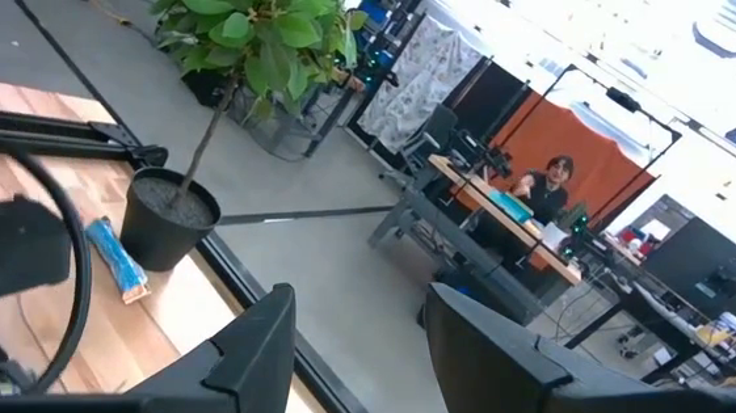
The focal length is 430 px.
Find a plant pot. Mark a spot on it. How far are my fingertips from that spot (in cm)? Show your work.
Where the fingertips would meet: pixel (371, 305), depth ≈ 10.9 cm
Plant pot: pixel (164, 230), depth ≈ 51.2 cm
Forward = object depth - fingertip depth = 51.2 - 10.9 = 40.3 cm
Right of the fingertips ≈ -20.8 cm
Down from the fingertips ≈ -2.1 cm
Straight-line distance = √(forward² + right² + down²) = √(40.3² + (-20.8)² + (-2.1)²) = 45.4 cm
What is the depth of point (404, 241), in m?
3.778
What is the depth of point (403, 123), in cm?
520.9
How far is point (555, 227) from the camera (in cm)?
279.7
